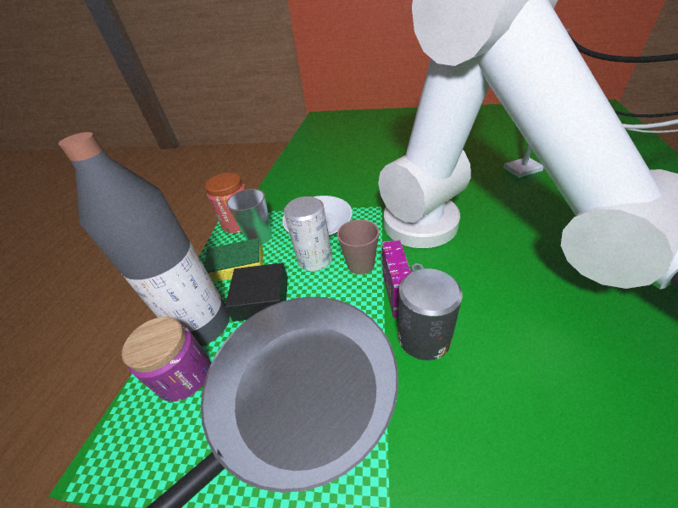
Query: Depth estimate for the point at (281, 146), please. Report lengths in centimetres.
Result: 279.3 cm.
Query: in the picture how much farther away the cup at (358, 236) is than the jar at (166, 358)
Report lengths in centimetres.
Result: 19.3 cm.
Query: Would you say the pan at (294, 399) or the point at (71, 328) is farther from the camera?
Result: The point at (71, 328).
